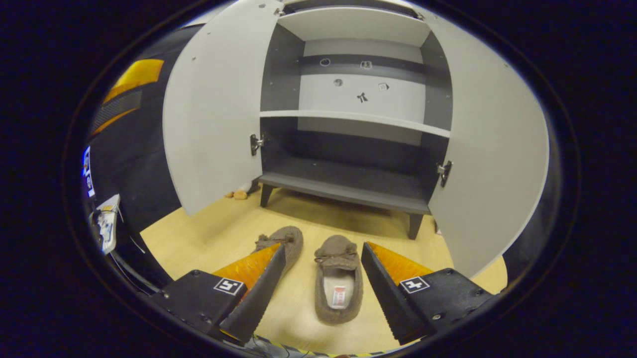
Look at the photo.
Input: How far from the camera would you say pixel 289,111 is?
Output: ~34.1 cm
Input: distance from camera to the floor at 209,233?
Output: ~34.2 cm
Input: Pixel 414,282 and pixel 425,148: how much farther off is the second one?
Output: ~35.4 cm
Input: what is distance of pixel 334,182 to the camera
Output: ~41.6 cm
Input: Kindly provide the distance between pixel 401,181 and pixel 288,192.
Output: ~39.4 cm
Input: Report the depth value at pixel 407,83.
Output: ~40.4 cm
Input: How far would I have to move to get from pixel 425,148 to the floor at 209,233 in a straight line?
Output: ~70.4 cm
